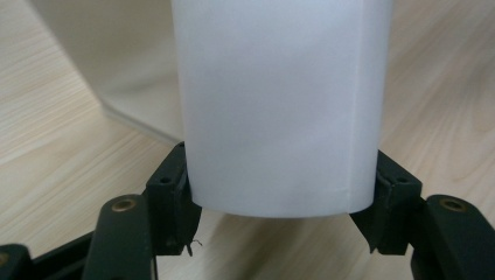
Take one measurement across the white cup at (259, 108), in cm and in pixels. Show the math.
Actual span ≈ 5.1 cm
Edges: (182, 108), (380, 108)
Span in pixels = 380 - 182 = 198 px
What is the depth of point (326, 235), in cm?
11.9
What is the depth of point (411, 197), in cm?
6.8
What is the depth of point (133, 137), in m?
0.164
